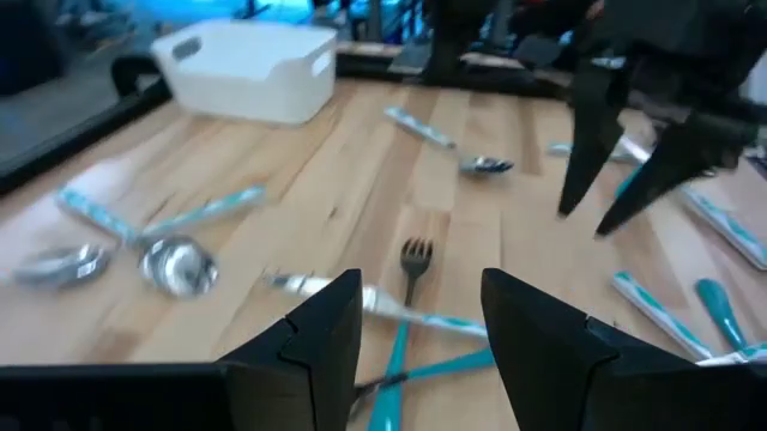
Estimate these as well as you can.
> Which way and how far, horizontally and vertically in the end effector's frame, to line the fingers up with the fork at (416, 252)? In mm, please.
Right by 11 mm, then down by 69 mm.
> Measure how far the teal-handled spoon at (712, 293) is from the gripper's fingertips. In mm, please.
About 284 mm.
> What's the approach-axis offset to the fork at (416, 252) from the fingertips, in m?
About 0.172 m.
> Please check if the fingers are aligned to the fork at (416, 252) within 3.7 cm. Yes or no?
No.
